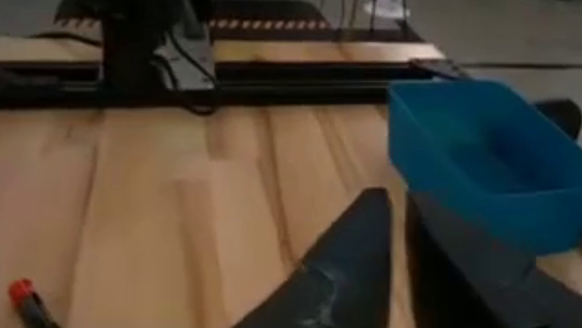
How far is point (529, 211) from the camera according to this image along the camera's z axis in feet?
1.34

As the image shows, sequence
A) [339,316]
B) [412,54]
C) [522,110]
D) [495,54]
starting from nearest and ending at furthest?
1. [339,316]
2. [522,110]
3. [412,54]
4. [495,54]

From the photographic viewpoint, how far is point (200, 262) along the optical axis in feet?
1.38

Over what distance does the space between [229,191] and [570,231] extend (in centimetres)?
26.7

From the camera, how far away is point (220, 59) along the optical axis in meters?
0.71

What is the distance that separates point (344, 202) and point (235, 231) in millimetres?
96

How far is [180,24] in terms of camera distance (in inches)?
27.01

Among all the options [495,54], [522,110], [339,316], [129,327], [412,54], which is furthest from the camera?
[495,54]

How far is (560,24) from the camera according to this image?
3600 mm

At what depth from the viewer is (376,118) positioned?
2.027 ft

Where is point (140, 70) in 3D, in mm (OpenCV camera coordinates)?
(-148, -93, 593)

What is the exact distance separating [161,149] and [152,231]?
0.373 feet

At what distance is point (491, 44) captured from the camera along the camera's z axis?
3.19 m

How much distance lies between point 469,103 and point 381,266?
1.705ft

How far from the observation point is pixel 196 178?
0.51m

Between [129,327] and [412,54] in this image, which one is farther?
[412,54]

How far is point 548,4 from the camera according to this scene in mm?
3939

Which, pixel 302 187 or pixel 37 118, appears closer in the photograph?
pixel 302 187

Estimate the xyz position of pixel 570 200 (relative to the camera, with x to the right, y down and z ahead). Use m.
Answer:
(0.200, 0.026, 0.413)

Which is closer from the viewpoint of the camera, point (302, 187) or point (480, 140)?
point (302, 187)

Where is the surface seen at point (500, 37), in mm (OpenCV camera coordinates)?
(1208, -727, 3287)

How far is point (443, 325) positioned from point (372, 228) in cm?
1.7

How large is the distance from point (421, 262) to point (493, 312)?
2.2 centimetres
